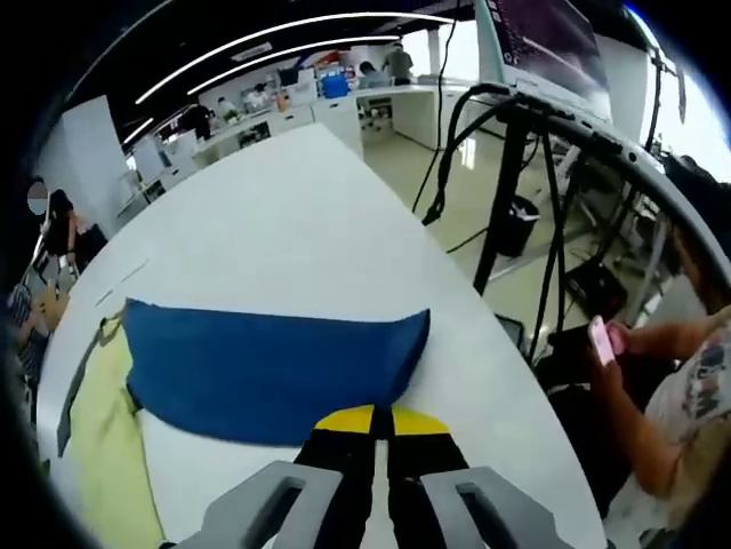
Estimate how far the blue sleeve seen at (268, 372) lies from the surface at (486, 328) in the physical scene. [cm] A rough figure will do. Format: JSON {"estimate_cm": 17}
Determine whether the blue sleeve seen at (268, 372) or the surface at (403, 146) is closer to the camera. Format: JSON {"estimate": "blue sleeve seen at (268, 372)"}
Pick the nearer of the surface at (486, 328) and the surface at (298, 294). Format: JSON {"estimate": "surface at (486, 328)"}
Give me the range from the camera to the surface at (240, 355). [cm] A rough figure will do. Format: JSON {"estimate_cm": 17}
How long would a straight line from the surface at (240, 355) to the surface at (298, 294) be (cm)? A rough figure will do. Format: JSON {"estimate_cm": 8}
